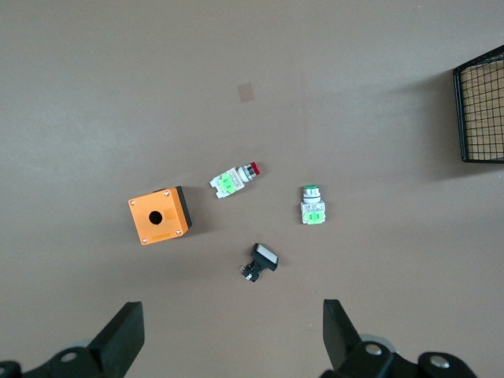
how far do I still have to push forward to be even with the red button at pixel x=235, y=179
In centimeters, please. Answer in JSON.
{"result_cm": 35.0}
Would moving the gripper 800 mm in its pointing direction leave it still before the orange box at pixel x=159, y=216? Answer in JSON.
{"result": false}
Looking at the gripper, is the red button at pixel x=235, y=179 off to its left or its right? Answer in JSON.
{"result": "left"}
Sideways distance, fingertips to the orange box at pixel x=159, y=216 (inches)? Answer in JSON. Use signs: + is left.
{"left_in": 5.8}
